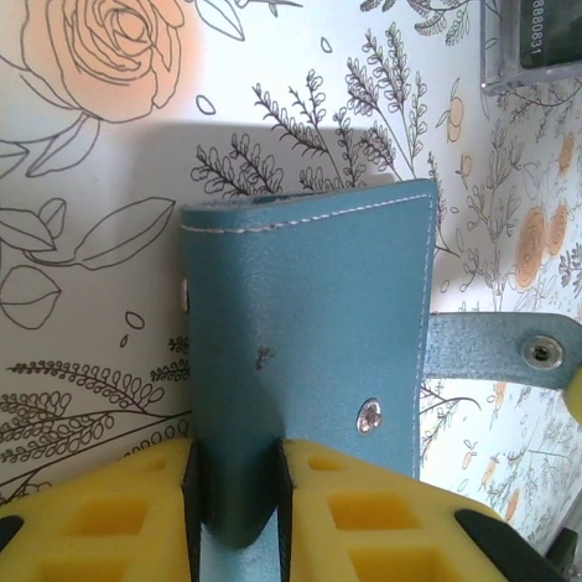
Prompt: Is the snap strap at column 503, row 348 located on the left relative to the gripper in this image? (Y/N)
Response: N

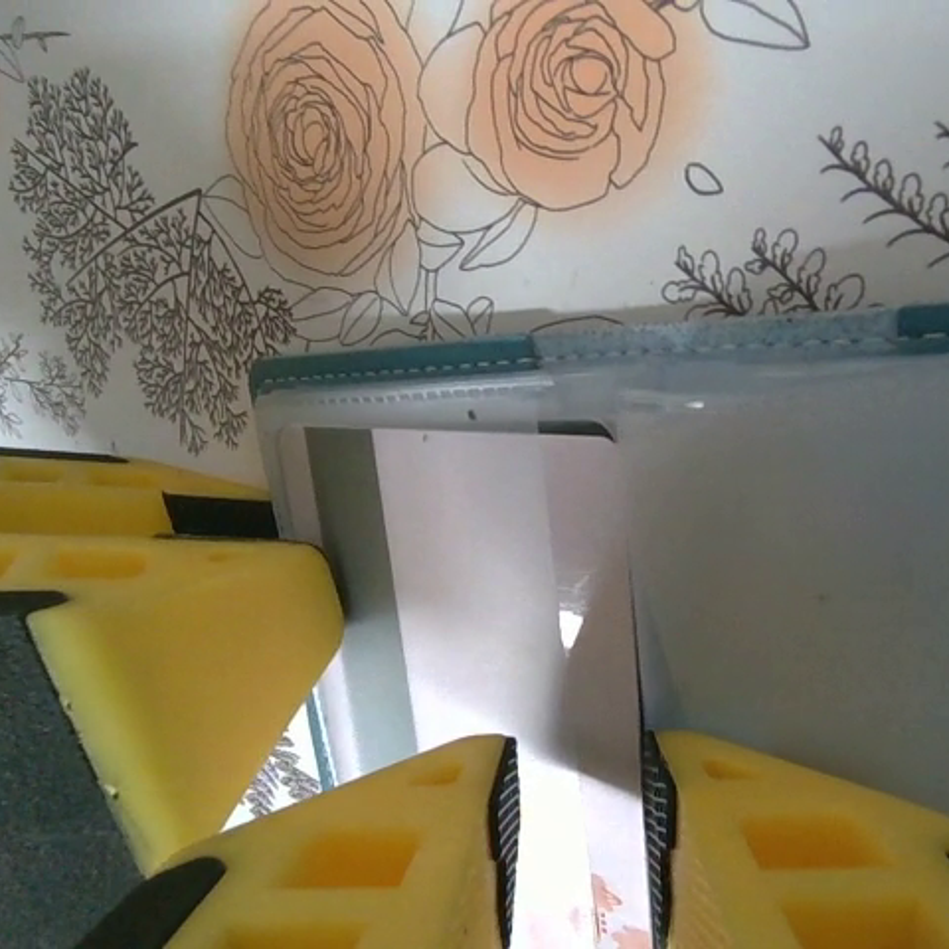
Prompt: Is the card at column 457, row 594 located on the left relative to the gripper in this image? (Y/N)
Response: Y

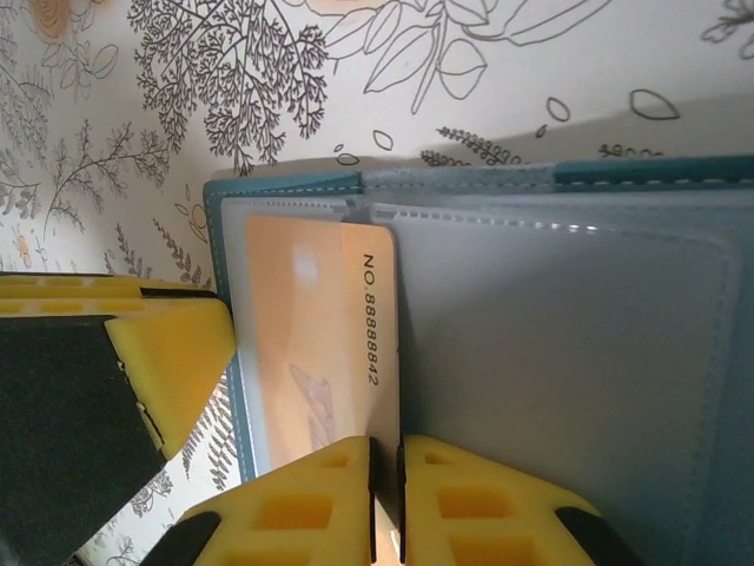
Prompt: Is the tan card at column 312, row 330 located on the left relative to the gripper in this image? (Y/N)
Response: Y

